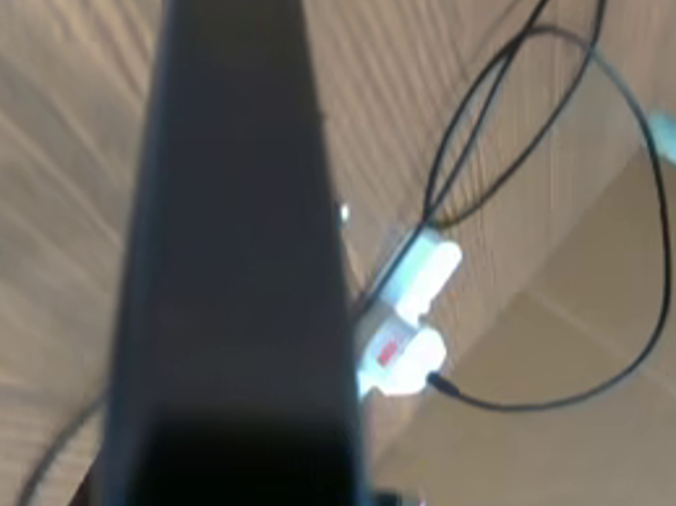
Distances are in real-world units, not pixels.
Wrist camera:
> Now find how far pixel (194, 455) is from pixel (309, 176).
1.1 inches
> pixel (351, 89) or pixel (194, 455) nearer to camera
pixel (194, 455)
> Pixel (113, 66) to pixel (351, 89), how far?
6.5 inches
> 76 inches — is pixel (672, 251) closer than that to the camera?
yes
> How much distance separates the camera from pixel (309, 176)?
2.8 inches
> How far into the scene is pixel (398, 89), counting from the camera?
18.2 inches
